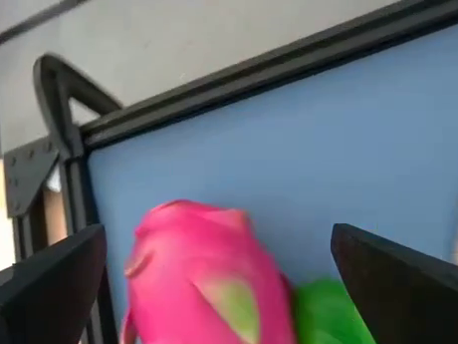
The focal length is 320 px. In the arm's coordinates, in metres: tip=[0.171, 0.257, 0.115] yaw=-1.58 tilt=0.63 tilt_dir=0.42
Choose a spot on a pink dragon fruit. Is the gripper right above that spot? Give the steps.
Pink dragon fruit: pixel (208, 310)
Spot straight below the gripper: (243, 243)
Gap right in the image ≈ -0.016 m
Gap up in the image ≈ -0.031 m
Image right, in the arm's axes = (cos(yaw), sin(yaw)) = (cos(-1.58), sin(-1.58)) = (-0.009, -1.000)
Image up, in the arm's axes = (-sin(yaw), cos(yaw)) = (1.000, -0.009)
Move = gap right * image right + gap up * image up = -0.016 * (-0.009, -1.000) + (-0.031) * (1.000, -0.009) = (-0.031, 0.016) m
New position = tip + move = (0.171, 0.257) + (-0.031, 0.016) = (0.140, 0.273) m
Distance to move = sqrt((-0.031)^2 + 0.016^2) = 0.035 m
Lined up (within 0.02 m)? 0.035 >= 0.02, so no
